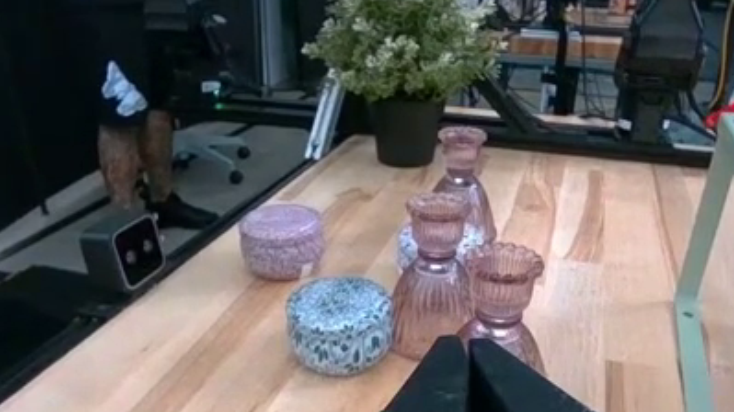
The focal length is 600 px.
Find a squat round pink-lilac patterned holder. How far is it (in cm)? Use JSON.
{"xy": [282, 230], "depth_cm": 43.4}
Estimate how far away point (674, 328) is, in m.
0.408
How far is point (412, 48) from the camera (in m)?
0.569
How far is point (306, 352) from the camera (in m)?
0.341
